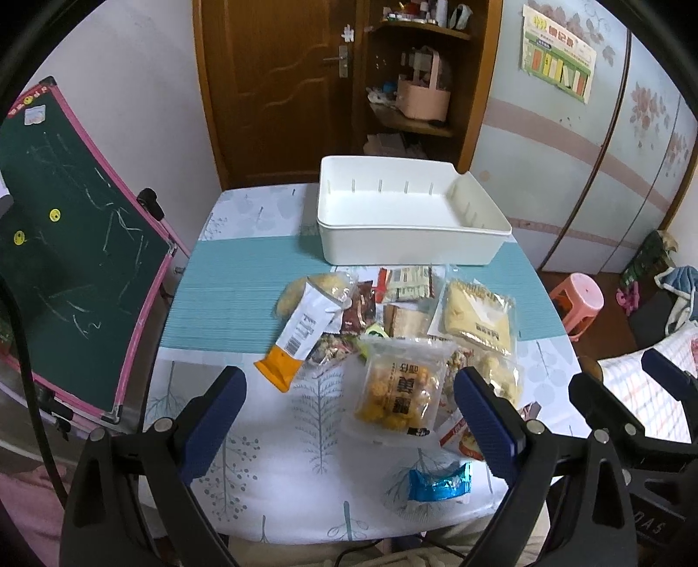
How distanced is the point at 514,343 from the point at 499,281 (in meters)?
0.135

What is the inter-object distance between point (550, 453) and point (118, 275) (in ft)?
2.318

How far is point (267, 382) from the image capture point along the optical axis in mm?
304

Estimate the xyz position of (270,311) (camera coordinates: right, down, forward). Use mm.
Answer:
(-108, 21, 368)

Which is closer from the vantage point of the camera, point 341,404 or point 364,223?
point 341,404

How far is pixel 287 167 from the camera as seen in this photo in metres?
1.495

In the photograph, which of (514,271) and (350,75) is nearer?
(514,271)

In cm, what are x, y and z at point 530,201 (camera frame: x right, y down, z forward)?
(85.8, -44.3, 98.3)

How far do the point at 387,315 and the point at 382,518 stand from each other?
0.845 ft

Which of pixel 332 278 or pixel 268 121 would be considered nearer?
pixel 332 278

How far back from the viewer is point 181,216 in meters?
1.116

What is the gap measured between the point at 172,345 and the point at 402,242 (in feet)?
1.213

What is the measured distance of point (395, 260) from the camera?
0.412 metres

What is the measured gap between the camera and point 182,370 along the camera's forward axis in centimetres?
30.5

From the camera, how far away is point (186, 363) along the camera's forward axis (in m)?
0.312

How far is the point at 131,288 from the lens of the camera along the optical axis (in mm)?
480

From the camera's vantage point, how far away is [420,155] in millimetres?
1141

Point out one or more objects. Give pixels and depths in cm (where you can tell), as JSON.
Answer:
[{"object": "green chalkboard", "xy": [66, 244]}, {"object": "small blue wrapper", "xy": [441, 482], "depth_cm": 21.0}, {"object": "white-and-orange stick pack", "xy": [301, 334], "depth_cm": 29.1}, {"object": "flat yellow cake pack", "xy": [478, 319], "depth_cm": 32.4}, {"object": "empty white bin", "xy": [406, 210], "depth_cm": 52.7}]
